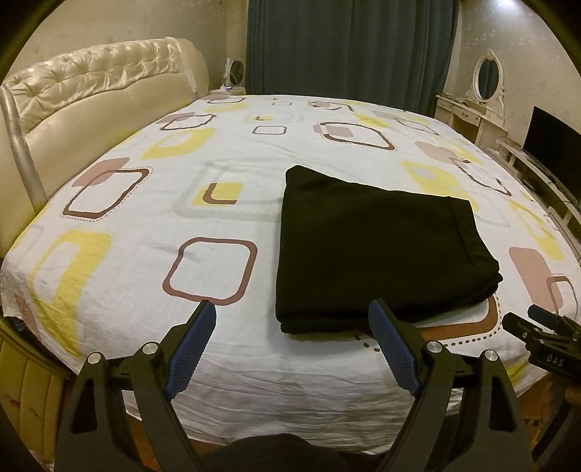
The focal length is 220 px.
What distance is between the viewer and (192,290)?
0.773 feet

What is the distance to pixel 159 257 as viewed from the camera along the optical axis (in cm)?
26.7

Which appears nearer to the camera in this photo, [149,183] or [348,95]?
[149,183]

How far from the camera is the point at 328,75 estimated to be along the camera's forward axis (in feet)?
7.291

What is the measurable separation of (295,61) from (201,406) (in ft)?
10.396

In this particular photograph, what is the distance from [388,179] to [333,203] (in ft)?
0.816

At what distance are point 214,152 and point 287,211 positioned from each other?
0.390 m

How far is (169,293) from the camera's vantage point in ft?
0.752

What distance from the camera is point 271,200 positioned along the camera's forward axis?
0.365m

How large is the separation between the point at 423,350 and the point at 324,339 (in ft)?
0.466

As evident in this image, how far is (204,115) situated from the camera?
87.1 cm

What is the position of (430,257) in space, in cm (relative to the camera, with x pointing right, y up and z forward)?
(16.1, -1.7, 22.4)

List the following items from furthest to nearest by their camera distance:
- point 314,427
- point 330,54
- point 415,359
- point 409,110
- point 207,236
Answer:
point 409,110
point 330,54
point 207,236
point 314,427
point 415,359

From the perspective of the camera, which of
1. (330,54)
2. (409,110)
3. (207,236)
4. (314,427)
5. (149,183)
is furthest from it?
(409,110)

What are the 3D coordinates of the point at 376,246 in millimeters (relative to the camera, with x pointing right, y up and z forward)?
(92, -4, 230)

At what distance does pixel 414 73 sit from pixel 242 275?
337.0 centimetres

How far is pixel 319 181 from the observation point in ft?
1.003

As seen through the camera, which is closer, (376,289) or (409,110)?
(376,289)

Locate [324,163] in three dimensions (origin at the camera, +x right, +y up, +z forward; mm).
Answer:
(72, 178, 478)

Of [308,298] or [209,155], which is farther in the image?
[209,155]

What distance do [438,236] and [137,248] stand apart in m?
0.426

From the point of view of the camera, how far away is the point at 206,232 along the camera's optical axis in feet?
1.006

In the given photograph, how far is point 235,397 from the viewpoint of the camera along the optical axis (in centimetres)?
17.4
